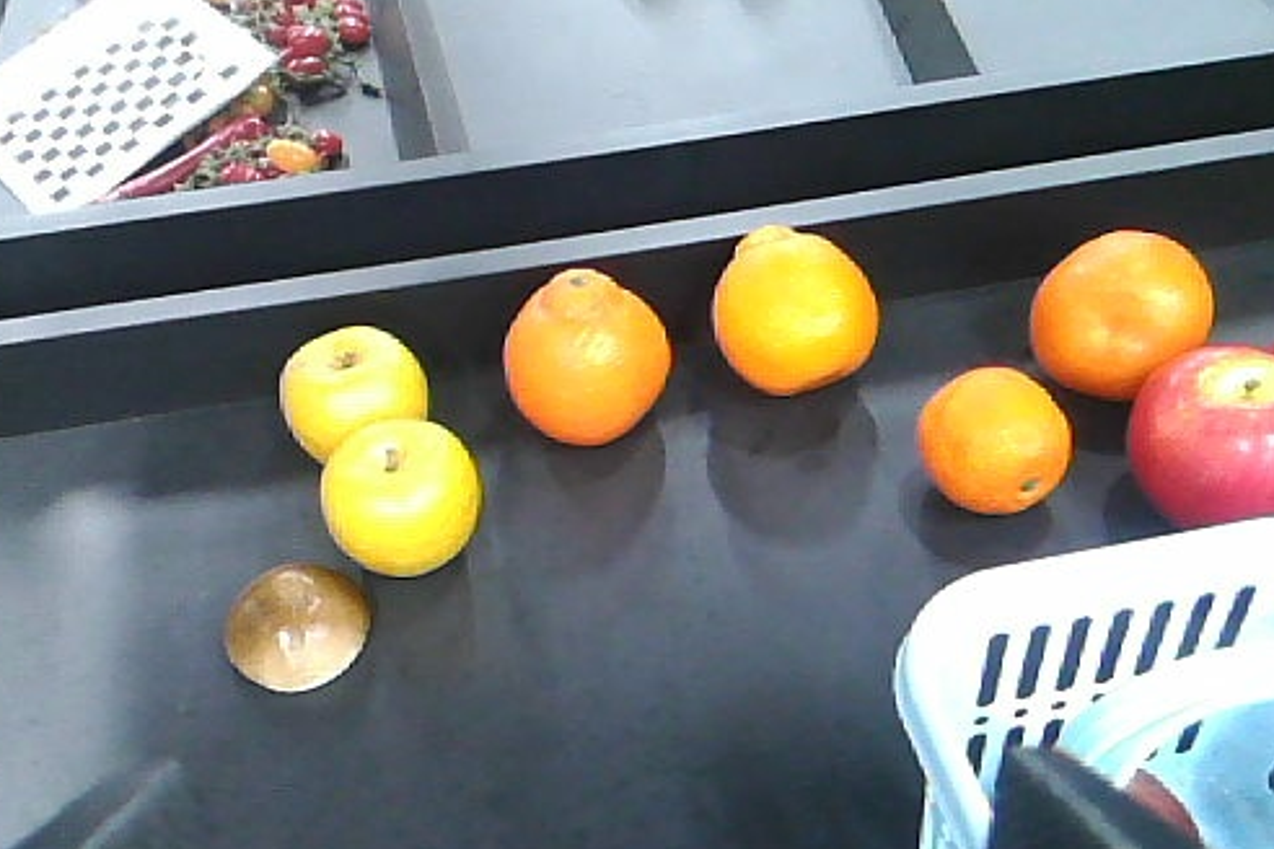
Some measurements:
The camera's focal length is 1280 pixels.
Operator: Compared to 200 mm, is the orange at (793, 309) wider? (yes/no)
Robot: no
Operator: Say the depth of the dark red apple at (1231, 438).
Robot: 607 mm.
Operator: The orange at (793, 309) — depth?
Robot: Roughly 689 mm from the viewpoint.
